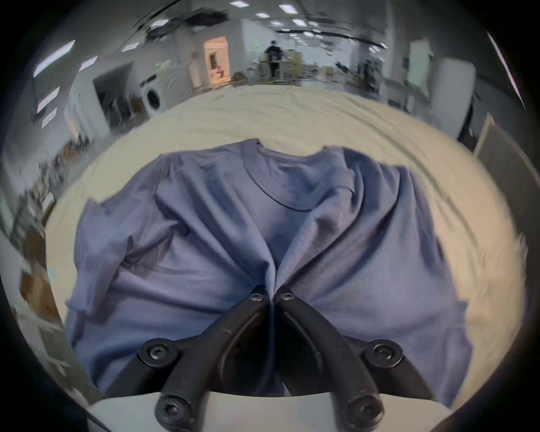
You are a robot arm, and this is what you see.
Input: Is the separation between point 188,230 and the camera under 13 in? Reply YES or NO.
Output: YES
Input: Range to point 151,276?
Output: That's 116 mm.
